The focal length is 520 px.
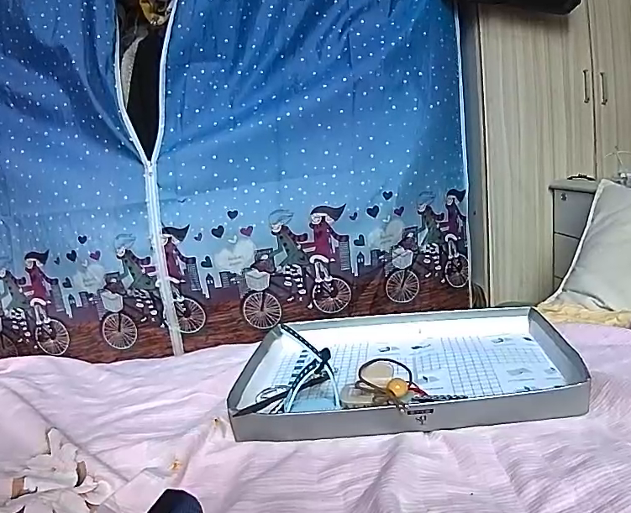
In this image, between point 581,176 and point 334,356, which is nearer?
point 334,356

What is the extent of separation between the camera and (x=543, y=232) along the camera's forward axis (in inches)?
54.05

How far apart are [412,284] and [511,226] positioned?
1.095ft

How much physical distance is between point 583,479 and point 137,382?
1.762ft

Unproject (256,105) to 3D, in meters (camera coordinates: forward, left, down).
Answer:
(1.200, 0.149, -0.362)

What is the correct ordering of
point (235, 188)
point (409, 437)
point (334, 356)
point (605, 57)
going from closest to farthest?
point (409, 437)
point (334, 356)
point (235, 188)
point (605, 57)

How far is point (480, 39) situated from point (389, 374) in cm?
111.6

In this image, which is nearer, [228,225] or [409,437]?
[409,437]

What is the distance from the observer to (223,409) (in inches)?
21.32

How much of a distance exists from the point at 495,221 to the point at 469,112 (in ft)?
1.025

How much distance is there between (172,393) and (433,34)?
1.056m

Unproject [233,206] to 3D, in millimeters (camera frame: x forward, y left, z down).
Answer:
(1200, 192, -118)

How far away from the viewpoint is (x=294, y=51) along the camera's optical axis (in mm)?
1198

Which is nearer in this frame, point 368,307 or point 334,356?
point 334,356

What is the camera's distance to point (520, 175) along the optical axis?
1.343 meters

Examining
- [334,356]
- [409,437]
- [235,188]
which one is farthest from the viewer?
[235,188]

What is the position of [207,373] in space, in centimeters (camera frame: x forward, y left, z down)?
(64.0, 14.0, 14.3)

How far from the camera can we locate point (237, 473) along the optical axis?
422mm

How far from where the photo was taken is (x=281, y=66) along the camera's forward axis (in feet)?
3.942

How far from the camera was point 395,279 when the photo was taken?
1296 mm

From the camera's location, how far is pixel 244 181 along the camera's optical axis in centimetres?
119.4

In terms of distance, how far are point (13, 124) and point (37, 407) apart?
2.879 ft

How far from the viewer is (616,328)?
0.554m
